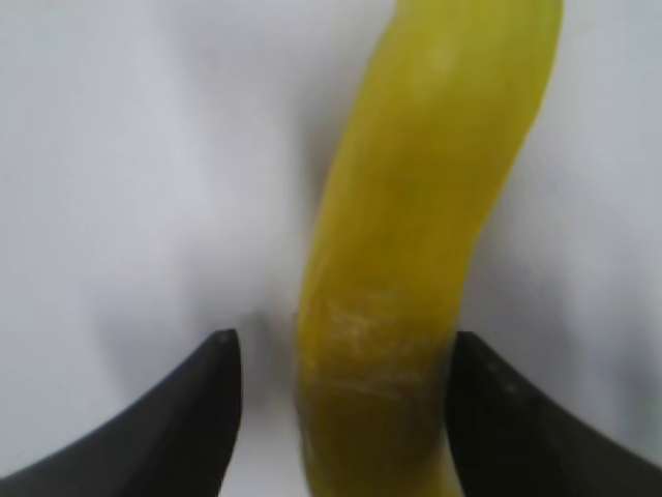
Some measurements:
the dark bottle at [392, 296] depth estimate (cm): can't see any dark bottle
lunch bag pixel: no lunch bag visible
depth of the banana at [414, 250] (cm): 10.7
point [658, 226] to point [42, 214] straight line (cm): 15.6
point [197, 385] depth (cm): 9.0
